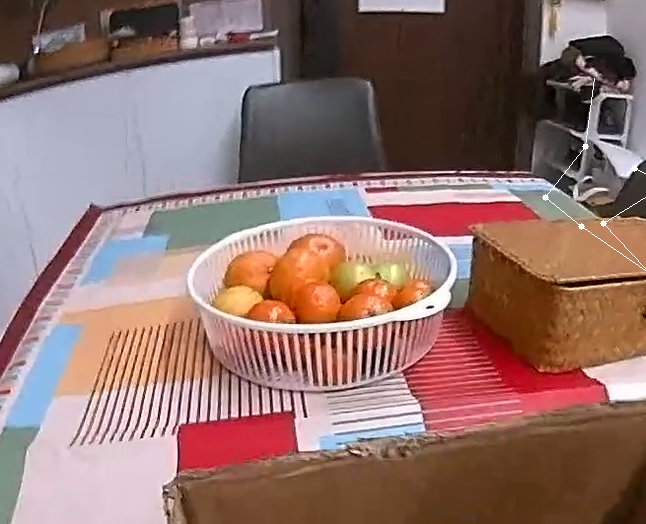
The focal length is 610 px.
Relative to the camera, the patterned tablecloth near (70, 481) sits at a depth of 0.4 meters.
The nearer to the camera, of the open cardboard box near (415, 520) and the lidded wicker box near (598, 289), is the open cardboard box.
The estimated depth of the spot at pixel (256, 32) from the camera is 2.0 meters.
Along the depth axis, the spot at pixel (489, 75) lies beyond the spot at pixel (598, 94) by 0.4 meters.
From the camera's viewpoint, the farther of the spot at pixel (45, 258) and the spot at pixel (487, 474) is the spot at pixel (45, 258).
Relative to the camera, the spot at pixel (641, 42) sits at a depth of 1.9 meters.
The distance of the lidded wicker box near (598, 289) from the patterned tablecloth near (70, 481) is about 0.5 meters.
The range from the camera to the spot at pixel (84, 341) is 0.6 meters.
